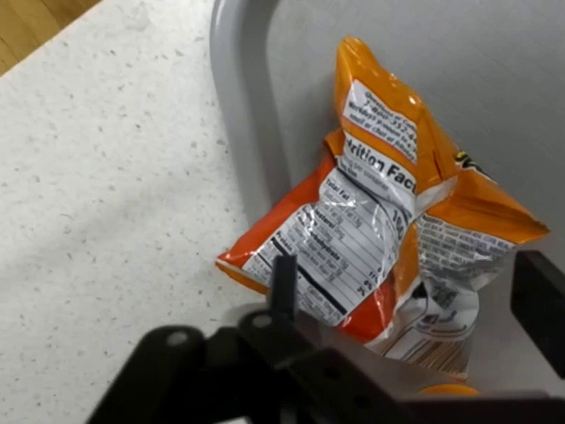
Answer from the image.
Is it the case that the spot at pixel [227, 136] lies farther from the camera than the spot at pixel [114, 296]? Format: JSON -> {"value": false}
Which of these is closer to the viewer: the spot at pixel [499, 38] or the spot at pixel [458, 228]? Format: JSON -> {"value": "spot at pixel [458, 228]"}
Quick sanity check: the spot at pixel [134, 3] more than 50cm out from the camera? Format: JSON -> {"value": false}
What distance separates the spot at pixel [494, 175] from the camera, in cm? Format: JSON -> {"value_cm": 22.6}
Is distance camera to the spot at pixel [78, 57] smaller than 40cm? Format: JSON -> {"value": true}
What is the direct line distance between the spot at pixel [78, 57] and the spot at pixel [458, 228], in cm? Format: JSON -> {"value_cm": 17.0}
